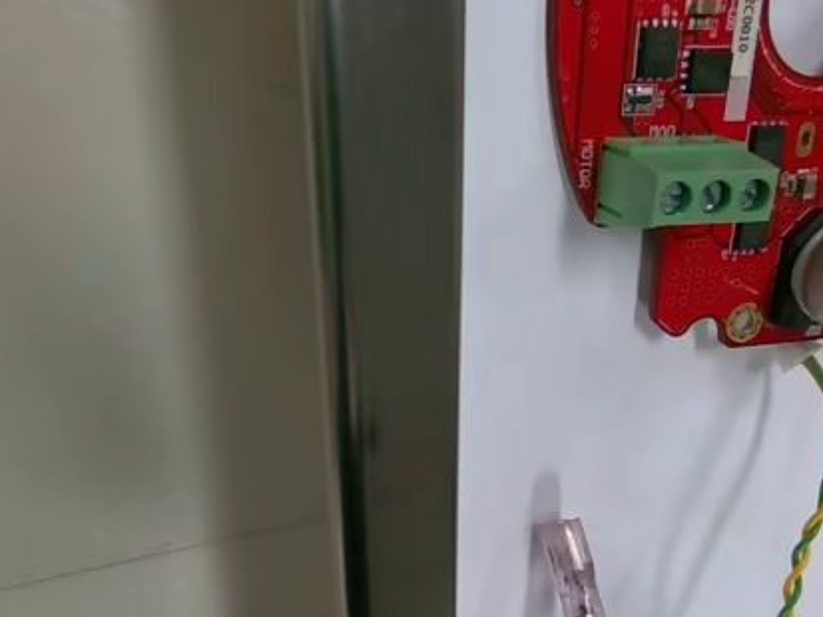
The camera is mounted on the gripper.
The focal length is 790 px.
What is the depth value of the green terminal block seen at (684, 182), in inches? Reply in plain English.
Relative to the camera, the green terminal block seen at (684, 182) sits at a depth of 5 inches.
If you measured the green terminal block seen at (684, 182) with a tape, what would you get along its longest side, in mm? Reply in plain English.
A ruler laid along the green terminal block seen at (684, 182) would read about 28 millimeters.
